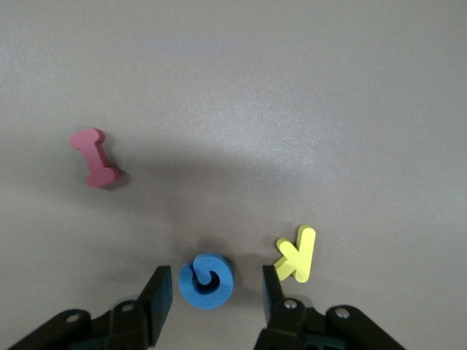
The blue letter at (206, 281): how wide? (in cm) Return JSON.

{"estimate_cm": 3.2}

How far do you reckon the yellow letter at (295, 254) is from the blue letter at (206, 281)? (in cm) Return JSON.

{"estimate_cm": 5.3}

